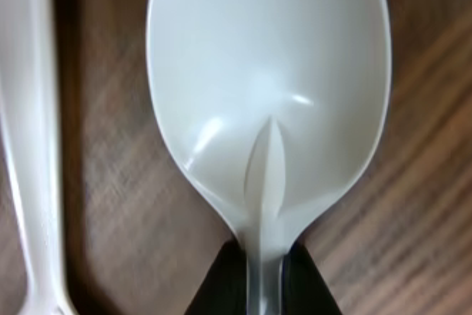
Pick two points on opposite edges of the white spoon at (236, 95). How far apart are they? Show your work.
Actual size ~ 4.2 cm
Endpoints: (151, 95), (388, 95)
Apparent size = 388 - 151 = 237 px
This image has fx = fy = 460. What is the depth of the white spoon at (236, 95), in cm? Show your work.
Depth = focal length * actual size / apparent size = 460 * 4.2 / 237 = 8.2 cm
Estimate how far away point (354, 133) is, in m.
0.084
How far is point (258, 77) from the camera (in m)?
0.081
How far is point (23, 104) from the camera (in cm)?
8.5
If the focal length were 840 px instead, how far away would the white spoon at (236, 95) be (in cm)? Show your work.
Depth = focal length * actual size / apparent size = 840 * 4.2 / 237 = 14.9 cm
